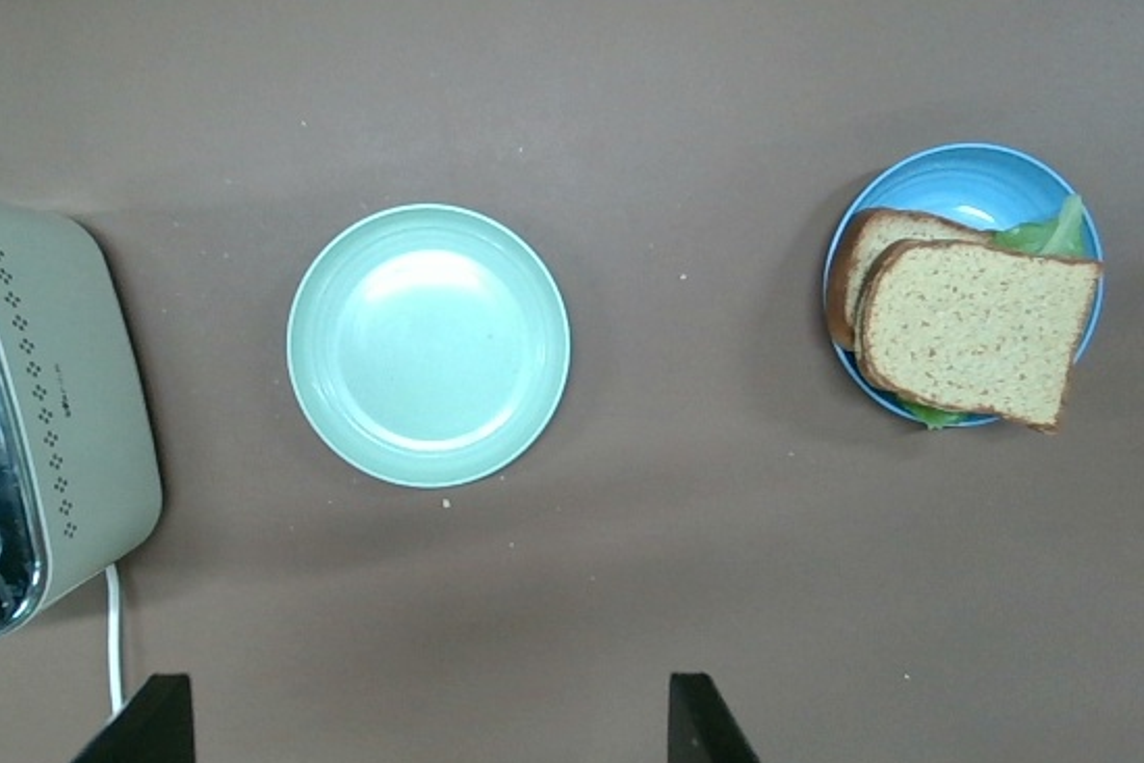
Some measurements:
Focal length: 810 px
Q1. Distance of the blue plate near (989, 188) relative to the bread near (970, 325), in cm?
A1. 12.3 centimeters

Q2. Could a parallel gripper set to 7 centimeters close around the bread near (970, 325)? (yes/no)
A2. no

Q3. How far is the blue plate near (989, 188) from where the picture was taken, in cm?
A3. 57.4 centimeters

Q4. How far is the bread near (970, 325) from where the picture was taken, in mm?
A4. 523 millimeters

